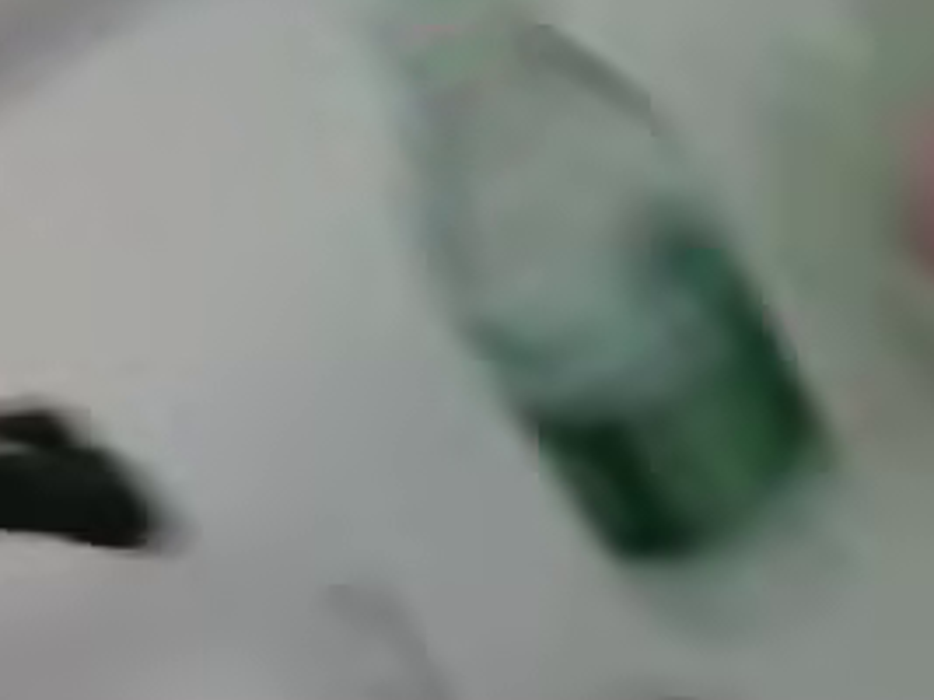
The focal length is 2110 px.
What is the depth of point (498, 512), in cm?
54.6
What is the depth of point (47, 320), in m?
0.712
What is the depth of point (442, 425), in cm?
58.6
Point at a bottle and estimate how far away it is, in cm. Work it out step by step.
Position in the image: (589, 271)
Endpoints: (453, 309), (695, 175)
Span in the image = √((695 − 453)² + (309 − 175)²) = 277 px
Physical span ≈ 5.5 cm
Depth = focal length × physical span ÷ span in the image = 2110 × 5.5 ÷ 277 = 41.9 cm
